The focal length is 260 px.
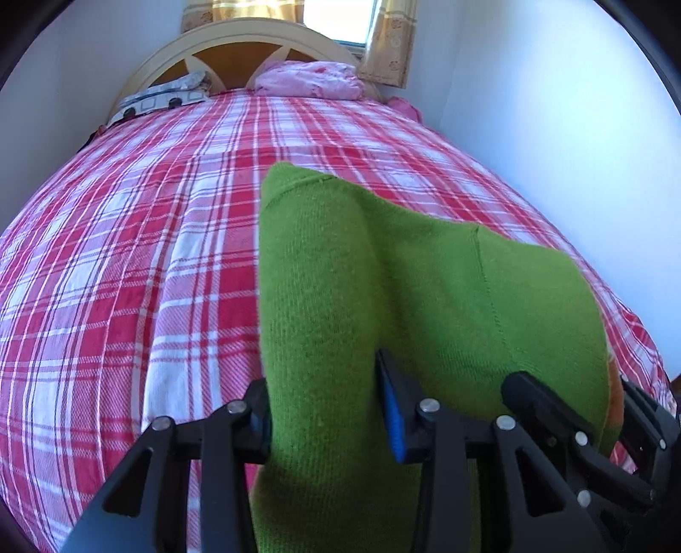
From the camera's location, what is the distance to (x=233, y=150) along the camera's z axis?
16.67 inches

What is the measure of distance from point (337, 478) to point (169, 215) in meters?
0.328

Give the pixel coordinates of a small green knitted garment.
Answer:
(383,298)

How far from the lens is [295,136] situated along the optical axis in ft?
1.643

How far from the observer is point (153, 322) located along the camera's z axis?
0.174 m

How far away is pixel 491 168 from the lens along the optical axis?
1.415 metres

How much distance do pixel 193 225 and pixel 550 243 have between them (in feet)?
1.856

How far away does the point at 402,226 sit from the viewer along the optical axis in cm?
17.9

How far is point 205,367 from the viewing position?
158mm

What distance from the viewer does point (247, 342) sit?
0.177m

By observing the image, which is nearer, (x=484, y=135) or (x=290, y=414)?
(x=290, y=414)

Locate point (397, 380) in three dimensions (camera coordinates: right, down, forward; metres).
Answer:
(0.024, 0.032, 0.090)

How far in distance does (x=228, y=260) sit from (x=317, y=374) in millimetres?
175

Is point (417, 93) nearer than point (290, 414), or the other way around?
point (290, 414)

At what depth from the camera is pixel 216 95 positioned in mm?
1079

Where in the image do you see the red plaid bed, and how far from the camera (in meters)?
[128, 255], 0.221 meters

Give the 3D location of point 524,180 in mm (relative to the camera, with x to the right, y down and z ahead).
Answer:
(1180, -687, 1184)

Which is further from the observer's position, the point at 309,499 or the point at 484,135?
the point at 484,135

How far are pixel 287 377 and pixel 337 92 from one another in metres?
1.402
